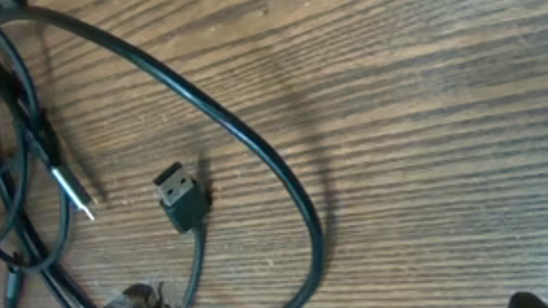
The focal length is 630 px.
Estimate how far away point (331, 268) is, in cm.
22.6
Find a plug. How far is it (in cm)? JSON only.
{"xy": [181, 199], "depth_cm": 23.7}
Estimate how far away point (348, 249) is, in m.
0.219
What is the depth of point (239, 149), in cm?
23.0
